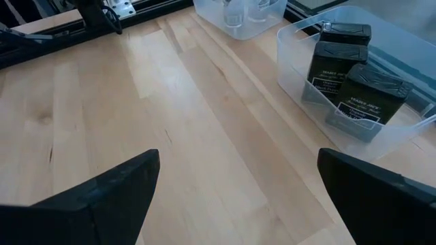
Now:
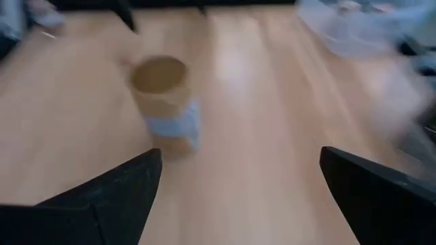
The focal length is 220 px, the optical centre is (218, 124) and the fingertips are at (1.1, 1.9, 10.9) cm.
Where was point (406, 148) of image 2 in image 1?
[308, 98]
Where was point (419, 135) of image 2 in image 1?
[313, 85]
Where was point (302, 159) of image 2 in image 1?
[239, 143]
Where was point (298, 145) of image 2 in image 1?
[232, 132]
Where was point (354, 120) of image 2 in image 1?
[272, 94]
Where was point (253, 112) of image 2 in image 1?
[183, 116]
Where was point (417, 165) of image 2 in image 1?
[322, 109]
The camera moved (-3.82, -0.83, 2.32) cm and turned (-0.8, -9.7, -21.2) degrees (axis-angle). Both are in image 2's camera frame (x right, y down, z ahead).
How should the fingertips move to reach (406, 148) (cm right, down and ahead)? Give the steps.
Same point in image 1: (308, 98)
Lens distortion: small
Corrected for the turn = (308, 98) rotated by (0.8, 9.7, 21.2) degrees = (359, 137)
Parallax in x = 359 - 406 = -47 px
Pixels from centre = 359 - 218 = 141 px
Depth = (focal length * move right - pixels from centre * move ahead) / parallax = (220 * (-3.82) - 141 * 2.32) / (-47) = (-840.4 - 327.12) / (-47) = -1167.52 / (-47) = 24.8 cm
Right of the camera: about 21.5 cm
Down from the camera: about 2.8 cm
From the fingertips = (right, down, depth) - fingertips = (21.5, 2.8, 24.8) - (1.1, 1.9, 10.9) = (20.4, 0.9, 13.9) cm
Between the fingers? no
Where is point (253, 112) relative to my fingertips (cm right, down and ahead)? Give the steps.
Same point in image 1: (183, 116)
Lens distortion: small
Corrected for the turn = (183, 116) rotated by (0.8, 9.7, 21.2) degrees = (225, 108)
Parallax in x = 225 - 253 = -28 px
Pixels from centre = 225 - 218 = 7 px
Depth = (focal length * move right - pixels from centre * move ahead) / parallax = (220 * (-3.82) - 7 * 2.32) / (-28) = (-840.4 - 16.24) / (-28) = -856.64 / (-28) = 30.6 cm
Right of the camera = (x - centre x) * depth / focal length = (253 - 218) * 30.6 / 220 = 4.9 cm
Down from the camera = (y - centre y) * depth / focal length = (112 - 124) * 30.6 / 220 = -1.7 cm
From the fingertips = (right, down, depth) - fingertips = (4.9, -1.7, 30.6) - (1.1, 1.9, 10.9) = (3.8, -3.6, 19.7) cm
Between the fingers? no
